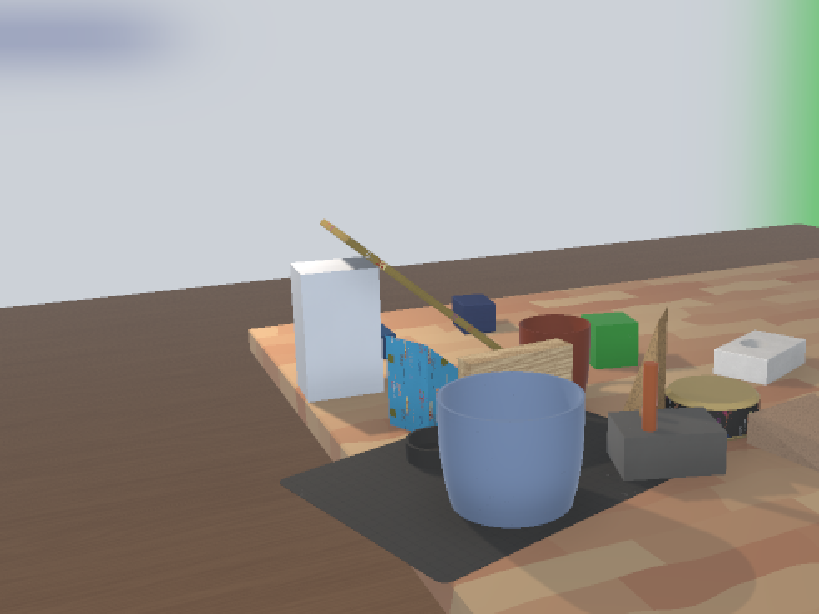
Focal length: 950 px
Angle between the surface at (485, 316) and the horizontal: 90 degrees
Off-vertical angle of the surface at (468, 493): 9 degrees
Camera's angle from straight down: 76 degrees
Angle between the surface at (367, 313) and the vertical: 0 degrees
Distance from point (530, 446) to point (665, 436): 14.4 centimetres
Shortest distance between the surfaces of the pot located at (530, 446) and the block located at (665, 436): 4.1 centimetres
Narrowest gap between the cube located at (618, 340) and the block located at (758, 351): 8.2 centimetres
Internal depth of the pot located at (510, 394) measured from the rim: 8.2 centimetres
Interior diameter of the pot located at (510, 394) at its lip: 10.6 centimetres
